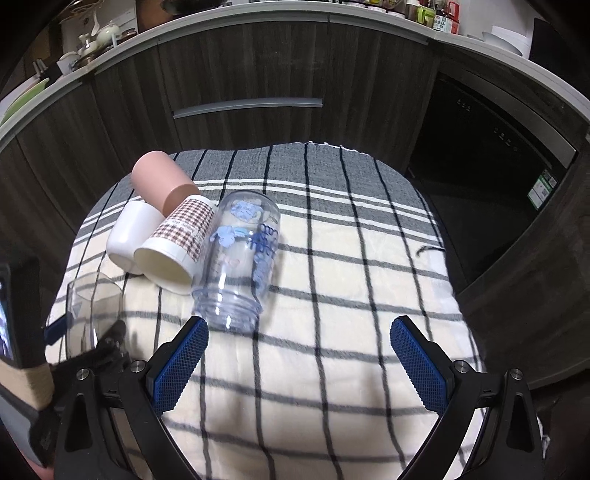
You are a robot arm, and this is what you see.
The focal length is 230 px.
depth of the surface at <177, 132>
Reply in plain English.
Answer:
The range from the camera to the surface at <177, 132> is 74.2cm.
What's the straight distance from the surface at <156, 289> over to the surface at <480, 233>? Reply in plain English.
Answer:
distance from the surface at <156, 289> to the surface at <480, 233> is roughly 71.2cm
Range to the surface at <181, 273>? Reply in plain English.
Answer:
The depth at the surface at <181, 273> is 18.5cm.
Measure the straight-line distance from the surface at <177, 132> to the surface at <295, 281>. Reply in plain English.
Answer:
The Euclidean distance from the surface at <177, 132> to the surface at <295, 281> measures 89.2cm.
How much distance separates the camera from the surface at <487, 298>? Reply in plain English.
Answer:
The camera sees the surface at <487, 298> at a depth of 43.6cm.
Looking at this photo, what's the depth of the surface at <156, 289>? Reply in plain English.
Answer:
Along the camera's viewing axis, the surface at <156, 289> is 21.8cm out.
